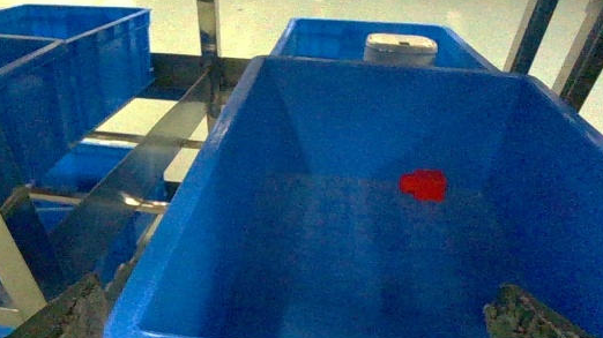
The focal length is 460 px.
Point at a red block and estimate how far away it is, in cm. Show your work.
Pixel: (423, 186)
Opposite edges: (399, 186), (446, 186)
Span in the image = 446 − 399 = 47 px
True span ≈ 6.2 cm
Distance = focal length × true span ÷ span in the image = 460 × 6.2 ÷ 47 = 60.7 cm
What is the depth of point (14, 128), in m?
0.590
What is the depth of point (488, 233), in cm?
57.9
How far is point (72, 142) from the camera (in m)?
0.756
